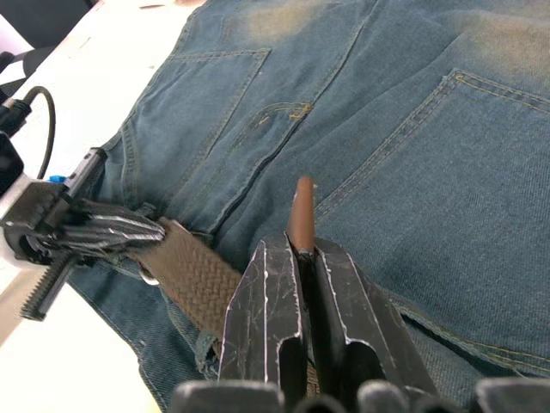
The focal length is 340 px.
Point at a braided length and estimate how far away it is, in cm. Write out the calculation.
Position in the image: (194, 275)
Opposite edges: (175, 301), (222, 260)
Apparent size = sqrt((222 - 175)^2 + (301 - 260)^2) = 62 px
Real size ≈ 3.3 cm
Depth = focal length * real size / apparent size = 340 * 3.3 / 62 = 18.1 cm
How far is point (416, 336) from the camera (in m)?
0.15
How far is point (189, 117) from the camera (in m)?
0.33
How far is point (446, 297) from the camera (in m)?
0.16
